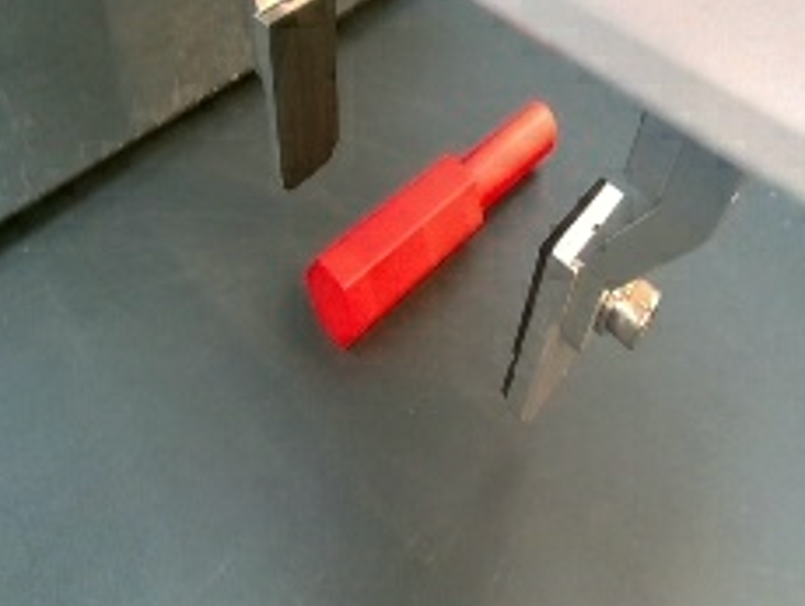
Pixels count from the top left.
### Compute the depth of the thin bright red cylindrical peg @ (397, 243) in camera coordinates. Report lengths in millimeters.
About 155 millimeters

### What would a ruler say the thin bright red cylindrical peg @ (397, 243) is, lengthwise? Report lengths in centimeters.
About 10.0 centimeters

